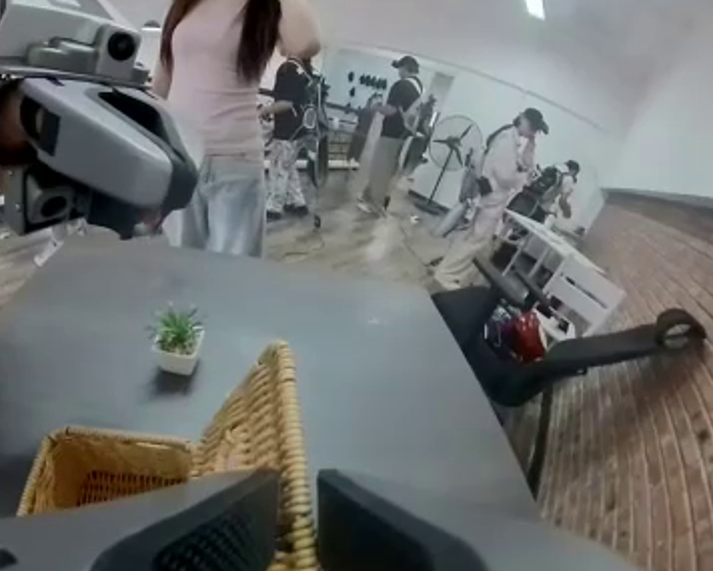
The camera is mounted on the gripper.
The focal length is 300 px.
Query: Point to any box.
Result: [79, 457]
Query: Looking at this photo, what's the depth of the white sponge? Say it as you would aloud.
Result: white sponge not visible
Query: How far off is the small potted plant from whoever took this picture? Say it as you would aloud.
Result: three hundred four millimetres
